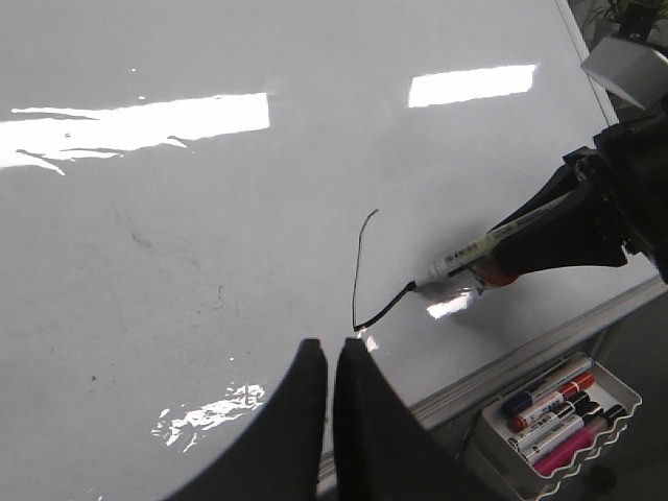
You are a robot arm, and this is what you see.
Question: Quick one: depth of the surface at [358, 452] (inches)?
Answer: 2.8

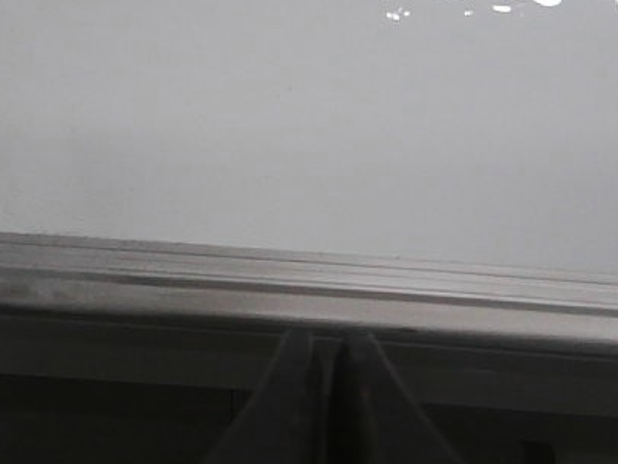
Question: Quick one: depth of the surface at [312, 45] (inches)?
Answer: 7.7

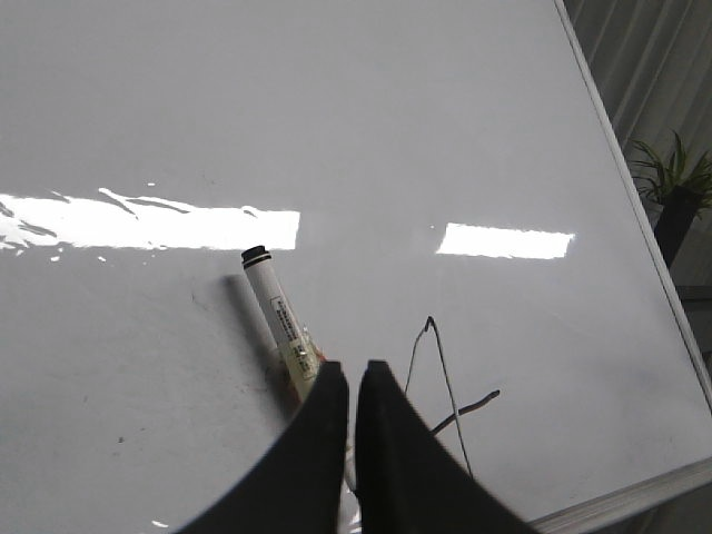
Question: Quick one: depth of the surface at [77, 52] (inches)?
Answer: 11.1

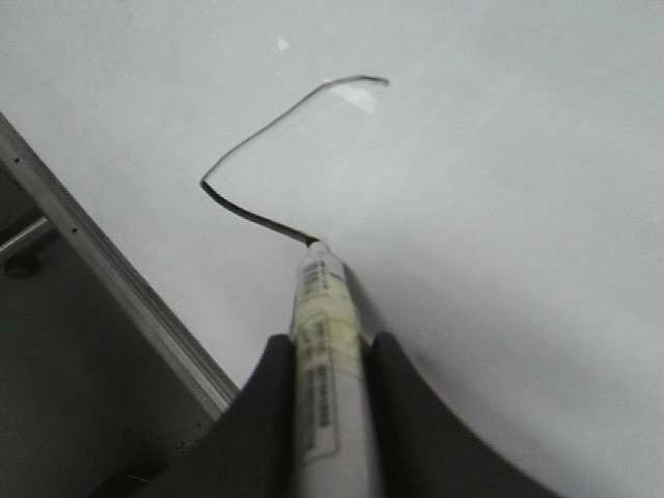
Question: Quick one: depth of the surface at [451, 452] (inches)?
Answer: 2.8

